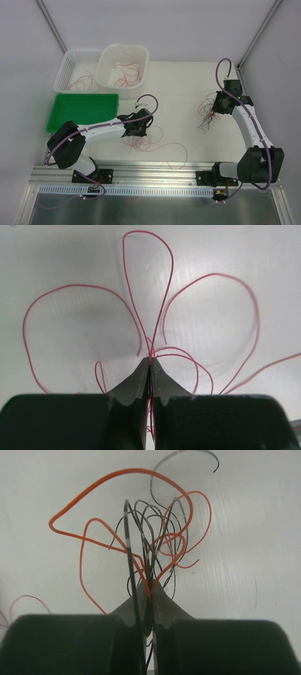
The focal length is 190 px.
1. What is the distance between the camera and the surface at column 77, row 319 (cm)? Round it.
The camera sees the surface at column 77, row 319 at a depth of 16 centimetres.
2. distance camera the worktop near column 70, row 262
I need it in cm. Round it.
The camera depth at the worktop near column 70, row 262 is 15 centimetres.
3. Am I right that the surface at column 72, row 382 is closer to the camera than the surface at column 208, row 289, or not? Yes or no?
No
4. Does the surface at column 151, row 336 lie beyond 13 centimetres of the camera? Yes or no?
Yes
